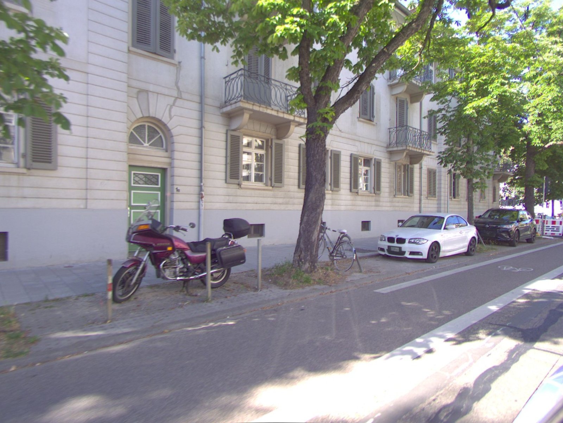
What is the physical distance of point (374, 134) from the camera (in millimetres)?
16833

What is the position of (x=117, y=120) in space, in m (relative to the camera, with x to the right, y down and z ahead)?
(-4.14, -2.21, 8.74)

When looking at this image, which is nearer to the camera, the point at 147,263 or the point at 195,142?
the point at 147,263

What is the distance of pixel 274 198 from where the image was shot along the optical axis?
41.4 ft

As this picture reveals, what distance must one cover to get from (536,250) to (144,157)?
1432 cm

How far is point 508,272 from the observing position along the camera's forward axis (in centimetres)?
851

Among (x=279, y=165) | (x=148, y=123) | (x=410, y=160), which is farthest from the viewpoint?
(x=410, y=160)

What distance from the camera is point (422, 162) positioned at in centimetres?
1960

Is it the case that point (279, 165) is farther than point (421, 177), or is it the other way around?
point (421, 177)

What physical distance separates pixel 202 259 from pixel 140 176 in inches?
197

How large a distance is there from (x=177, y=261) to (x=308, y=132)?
12.2 feet

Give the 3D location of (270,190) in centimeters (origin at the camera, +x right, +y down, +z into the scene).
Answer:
(-38, -71, 1249)

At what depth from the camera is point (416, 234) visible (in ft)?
32.9

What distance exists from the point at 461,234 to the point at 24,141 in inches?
471

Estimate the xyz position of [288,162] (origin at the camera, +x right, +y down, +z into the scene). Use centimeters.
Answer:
(27, -175, 1302)

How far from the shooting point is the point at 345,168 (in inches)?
605

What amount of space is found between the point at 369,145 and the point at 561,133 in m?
9.32

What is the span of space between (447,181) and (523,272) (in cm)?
1451

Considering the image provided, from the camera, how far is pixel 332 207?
14.8m

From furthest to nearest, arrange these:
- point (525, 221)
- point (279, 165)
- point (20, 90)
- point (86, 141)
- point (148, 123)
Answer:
1. point (525, 221)
2. point (279, 165)
3. point (148, 123)
4. point (86, 141)
5. point (20, 90)

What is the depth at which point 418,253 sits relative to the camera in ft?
32.5

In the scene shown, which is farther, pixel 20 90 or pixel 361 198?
pixel 361 198

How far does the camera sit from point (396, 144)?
17330 mm
